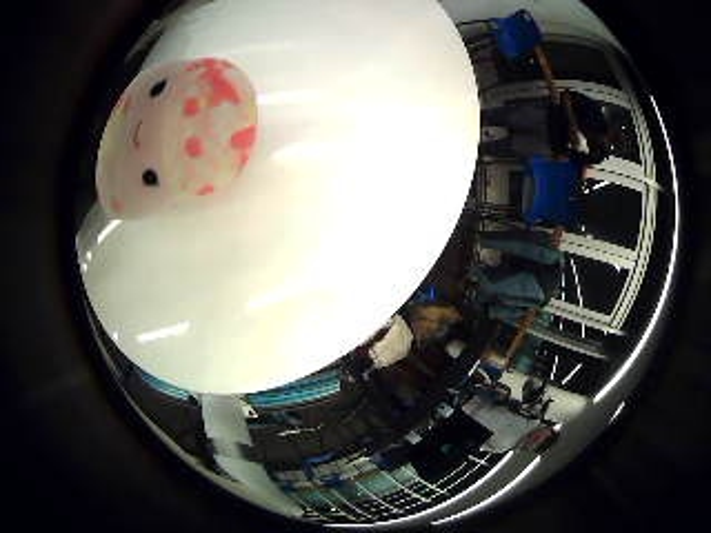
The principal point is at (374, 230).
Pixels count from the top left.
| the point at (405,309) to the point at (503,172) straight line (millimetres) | 2315 |
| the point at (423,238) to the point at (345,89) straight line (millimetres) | 231 |
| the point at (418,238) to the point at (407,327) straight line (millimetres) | 1068 |
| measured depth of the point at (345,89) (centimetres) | 14.7 |
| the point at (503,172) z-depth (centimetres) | 197.9 |
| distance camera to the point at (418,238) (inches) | 10.0 |
